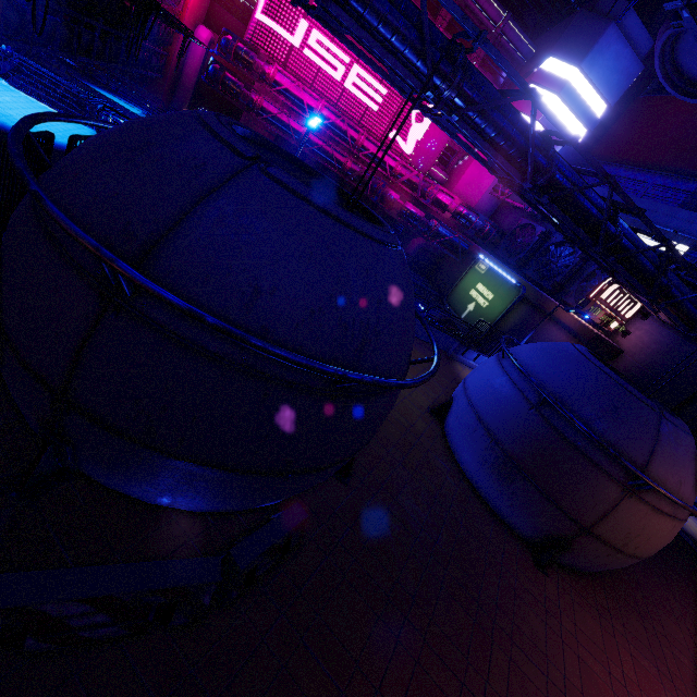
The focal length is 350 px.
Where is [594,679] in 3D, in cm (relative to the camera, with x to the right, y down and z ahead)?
(550, 741, 781)

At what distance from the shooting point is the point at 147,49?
121 feet

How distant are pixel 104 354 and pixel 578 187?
16150mm

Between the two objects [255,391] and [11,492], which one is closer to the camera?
[255,391]

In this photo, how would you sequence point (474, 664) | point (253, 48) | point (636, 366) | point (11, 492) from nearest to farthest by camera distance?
point (11, 492)
point (474, 664)
point (636, 366)
point (253, 48)

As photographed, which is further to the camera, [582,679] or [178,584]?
[582,679]

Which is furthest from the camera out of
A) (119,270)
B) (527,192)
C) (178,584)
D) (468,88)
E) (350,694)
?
(527,192)

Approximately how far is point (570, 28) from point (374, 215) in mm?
43042

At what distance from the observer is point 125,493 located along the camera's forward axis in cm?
539

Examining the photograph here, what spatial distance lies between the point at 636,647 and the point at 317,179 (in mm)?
14759

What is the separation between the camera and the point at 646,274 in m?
16.6

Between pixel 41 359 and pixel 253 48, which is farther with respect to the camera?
pixel 253 48

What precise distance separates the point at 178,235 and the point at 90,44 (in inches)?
1218

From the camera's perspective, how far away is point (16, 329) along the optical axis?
4.32m

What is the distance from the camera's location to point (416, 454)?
10.8m

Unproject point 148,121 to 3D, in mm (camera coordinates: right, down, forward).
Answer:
(-2834, -3220, 4941)

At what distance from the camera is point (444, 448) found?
1209 cm

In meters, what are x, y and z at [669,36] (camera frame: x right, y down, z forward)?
(18.51, -18.00, 20.11)

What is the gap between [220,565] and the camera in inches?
181

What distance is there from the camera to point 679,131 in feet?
103

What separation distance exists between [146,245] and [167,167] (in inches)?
43.0

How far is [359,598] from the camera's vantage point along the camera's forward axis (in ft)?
20.5

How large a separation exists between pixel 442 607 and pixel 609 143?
48128 mm
